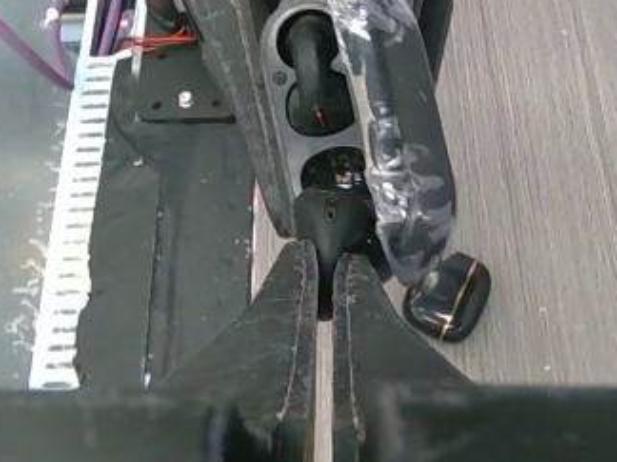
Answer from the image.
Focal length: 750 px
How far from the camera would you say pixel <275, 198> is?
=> 6.9 in
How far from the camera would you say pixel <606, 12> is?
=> 20.0 in
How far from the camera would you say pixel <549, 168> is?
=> 18.5 in
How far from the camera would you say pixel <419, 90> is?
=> 5.7 in
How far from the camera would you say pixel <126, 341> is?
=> 17.7 in
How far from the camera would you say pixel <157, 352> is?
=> 17.6 in
